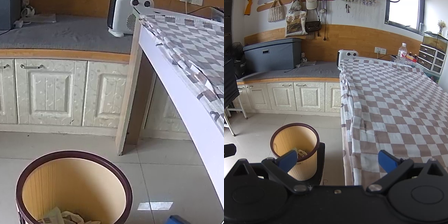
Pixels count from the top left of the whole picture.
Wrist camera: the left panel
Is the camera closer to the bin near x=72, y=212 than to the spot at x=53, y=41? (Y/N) Y
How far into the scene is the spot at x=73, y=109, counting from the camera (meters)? 1.484m
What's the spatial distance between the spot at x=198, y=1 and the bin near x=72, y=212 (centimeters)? 167.2cm
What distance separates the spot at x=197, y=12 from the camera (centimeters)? 184.3cm
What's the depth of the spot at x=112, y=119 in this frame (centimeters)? 155.0cm
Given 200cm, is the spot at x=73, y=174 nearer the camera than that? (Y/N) Y
